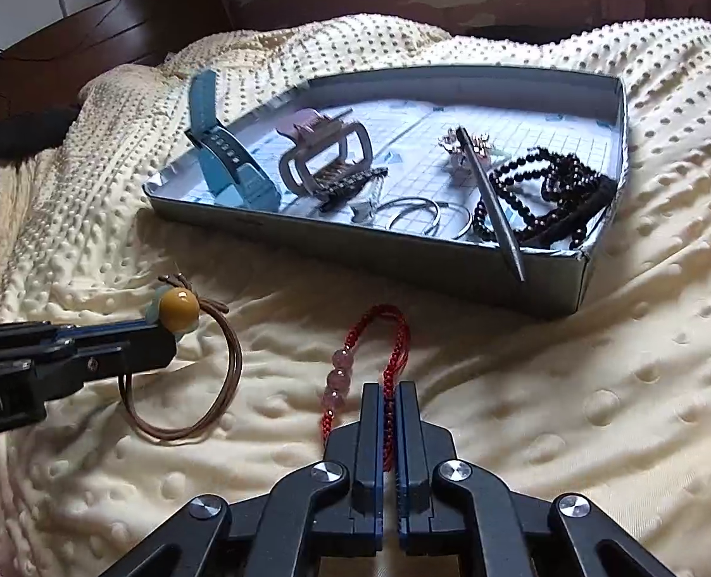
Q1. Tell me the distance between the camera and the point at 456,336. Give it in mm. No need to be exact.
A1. 131

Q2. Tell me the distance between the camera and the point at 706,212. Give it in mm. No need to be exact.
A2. 132

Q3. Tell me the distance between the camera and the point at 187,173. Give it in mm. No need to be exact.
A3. 337

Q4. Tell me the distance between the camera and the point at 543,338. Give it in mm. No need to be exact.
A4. 118

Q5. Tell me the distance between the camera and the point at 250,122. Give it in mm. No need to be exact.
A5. 379

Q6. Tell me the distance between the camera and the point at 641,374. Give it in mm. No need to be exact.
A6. 96

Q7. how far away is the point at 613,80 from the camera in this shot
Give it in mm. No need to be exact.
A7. 224

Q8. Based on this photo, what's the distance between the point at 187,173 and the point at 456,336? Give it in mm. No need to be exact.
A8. 312

